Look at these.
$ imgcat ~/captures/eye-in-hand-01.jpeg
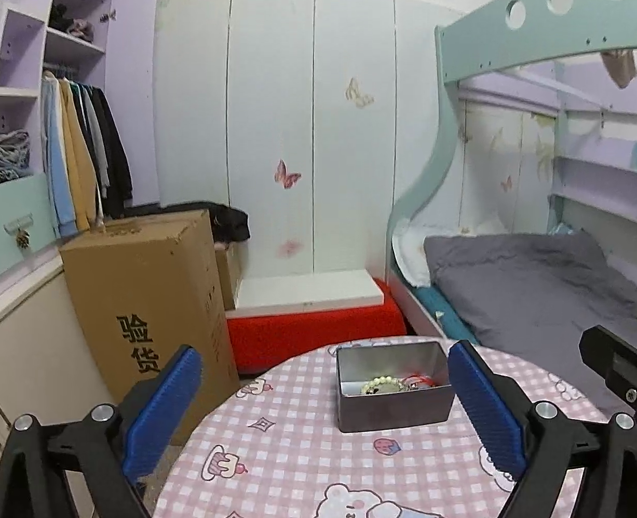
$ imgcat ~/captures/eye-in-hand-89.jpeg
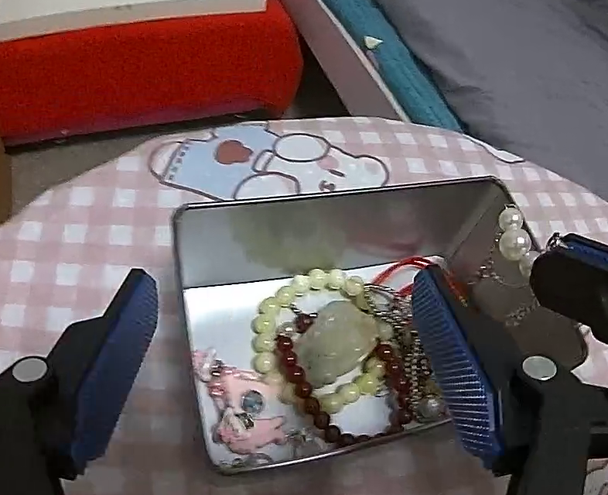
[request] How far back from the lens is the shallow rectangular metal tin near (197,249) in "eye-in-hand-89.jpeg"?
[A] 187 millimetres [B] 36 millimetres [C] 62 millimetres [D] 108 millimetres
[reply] A
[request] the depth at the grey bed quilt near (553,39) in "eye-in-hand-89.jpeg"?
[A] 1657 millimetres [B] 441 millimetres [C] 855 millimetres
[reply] C
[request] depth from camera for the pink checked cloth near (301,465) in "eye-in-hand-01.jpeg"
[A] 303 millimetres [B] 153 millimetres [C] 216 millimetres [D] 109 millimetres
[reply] A
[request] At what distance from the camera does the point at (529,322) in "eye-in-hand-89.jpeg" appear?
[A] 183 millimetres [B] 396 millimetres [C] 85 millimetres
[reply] A
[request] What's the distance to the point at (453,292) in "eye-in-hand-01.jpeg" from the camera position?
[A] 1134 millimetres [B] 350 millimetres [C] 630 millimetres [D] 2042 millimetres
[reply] A
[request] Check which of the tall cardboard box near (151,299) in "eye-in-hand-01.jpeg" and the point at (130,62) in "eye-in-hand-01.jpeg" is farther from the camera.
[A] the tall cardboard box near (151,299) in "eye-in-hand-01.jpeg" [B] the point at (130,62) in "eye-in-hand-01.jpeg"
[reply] B
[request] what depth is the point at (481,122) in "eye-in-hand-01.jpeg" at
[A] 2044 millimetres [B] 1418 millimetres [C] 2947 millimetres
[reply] B
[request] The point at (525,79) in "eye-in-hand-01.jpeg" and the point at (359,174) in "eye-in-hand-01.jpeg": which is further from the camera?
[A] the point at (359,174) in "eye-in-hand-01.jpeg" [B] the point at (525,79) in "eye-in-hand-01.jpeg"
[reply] A
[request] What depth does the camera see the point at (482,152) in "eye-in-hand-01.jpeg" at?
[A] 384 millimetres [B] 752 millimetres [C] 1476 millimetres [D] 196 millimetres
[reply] C
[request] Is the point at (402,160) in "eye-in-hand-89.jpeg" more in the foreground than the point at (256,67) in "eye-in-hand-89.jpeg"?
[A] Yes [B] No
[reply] A
